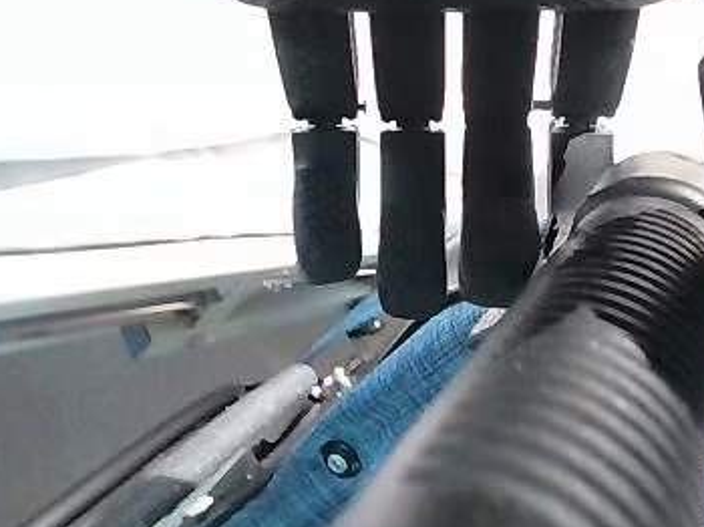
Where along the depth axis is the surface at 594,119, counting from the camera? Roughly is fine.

11 centimetres

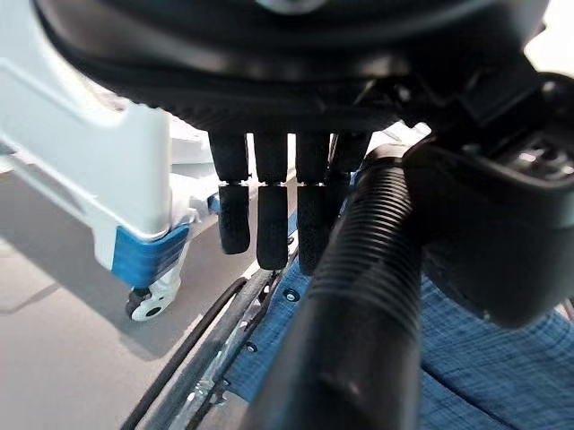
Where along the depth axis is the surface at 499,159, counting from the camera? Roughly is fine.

5 centimetres

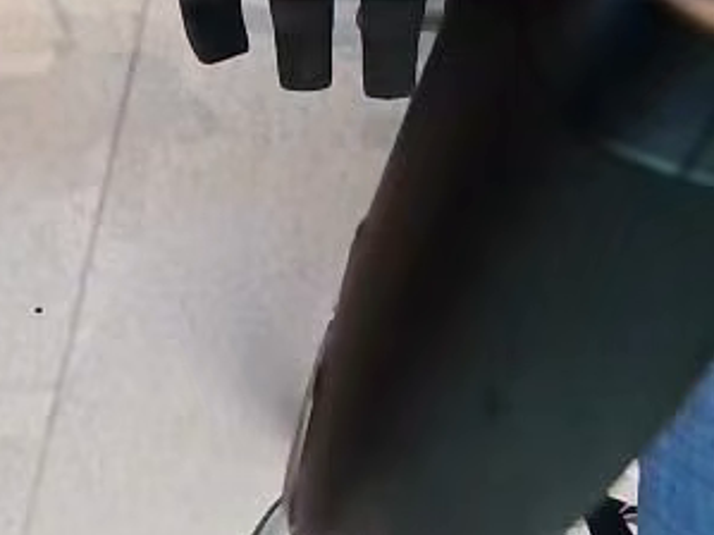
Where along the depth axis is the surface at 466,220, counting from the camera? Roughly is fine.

5 centimetres

